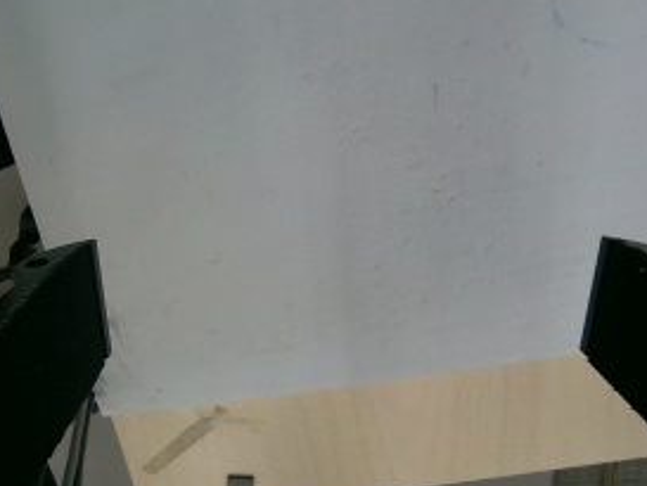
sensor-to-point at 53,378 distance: 0.078 m.
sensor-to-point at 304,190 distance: 0.294 m.
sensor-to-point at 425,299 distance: 0.324 m.
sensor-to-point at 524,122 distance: 0.291 m.
